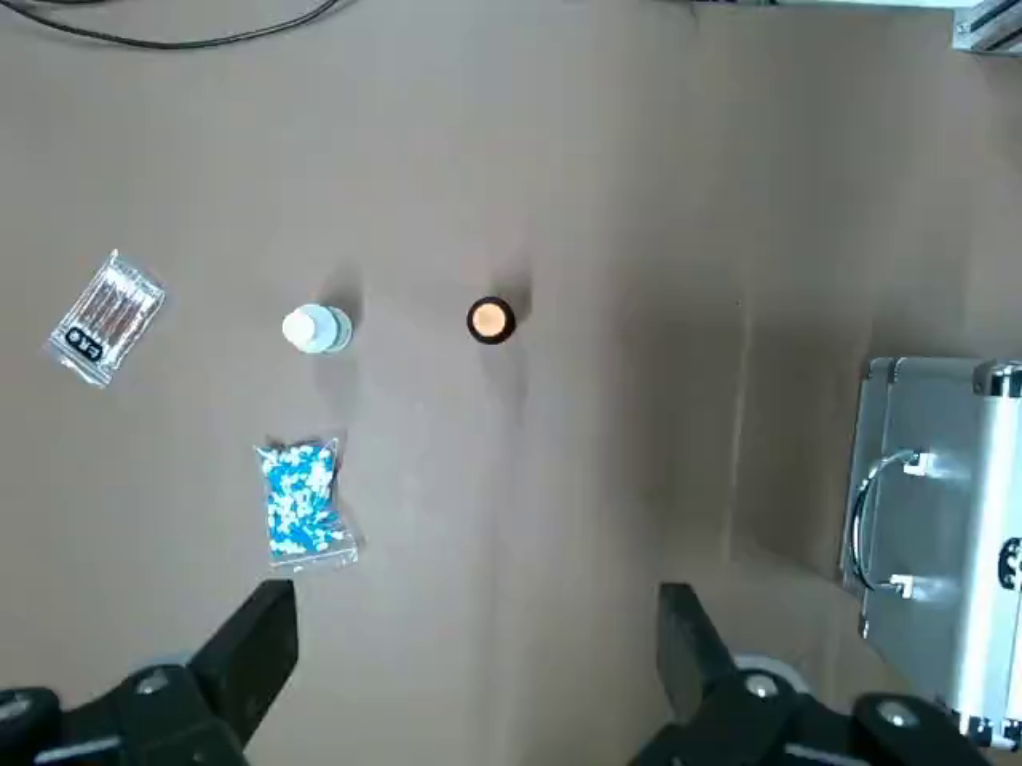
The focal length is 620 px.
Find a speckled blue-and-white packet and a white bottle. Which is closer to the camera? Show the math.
Speckled blue-and-white packet: at (307, 527), depth ≈ 65.7 cm
White bottle: at (316, 327), depth ≈ 56.0 cm
Compare the depths: 56.0 < 65.7
Answer: white bottle
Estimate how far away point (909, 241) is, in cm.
63.6
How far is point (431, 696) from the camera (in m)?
0.680
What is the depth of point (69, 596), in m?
0.673
